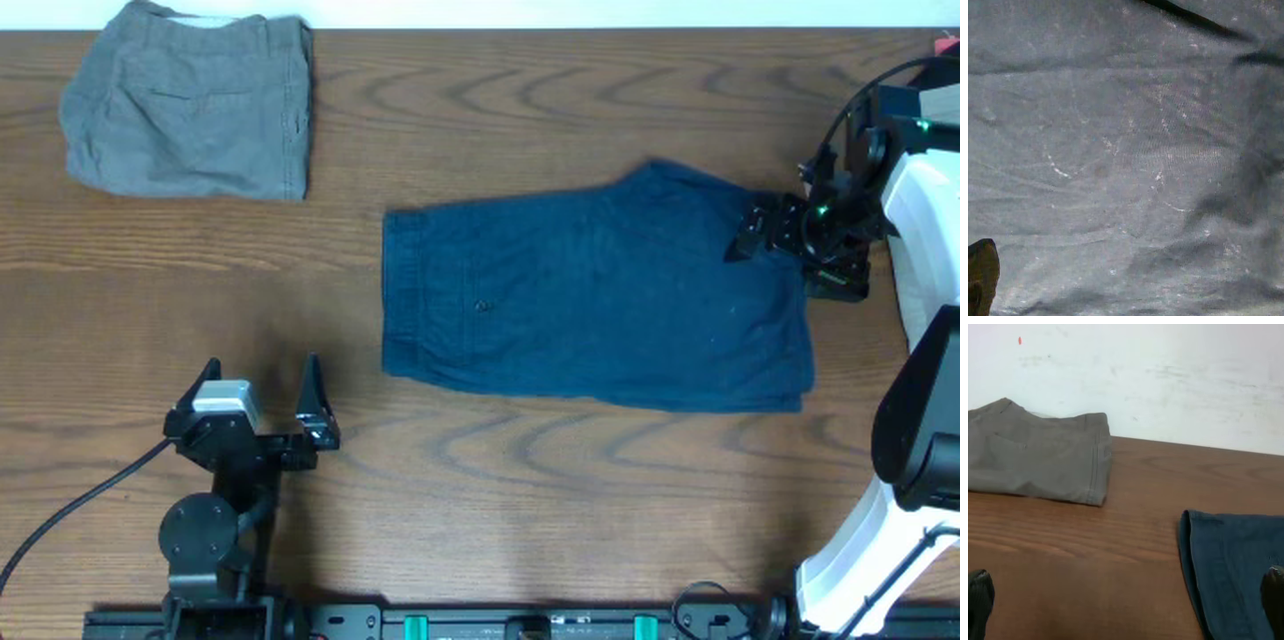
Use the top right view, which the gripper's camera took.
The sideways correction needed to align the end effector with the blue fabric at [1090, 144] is 3.1 centimeters to the left.
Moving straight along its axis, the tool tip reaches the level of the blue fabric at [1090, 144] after 8.7 centimeters.
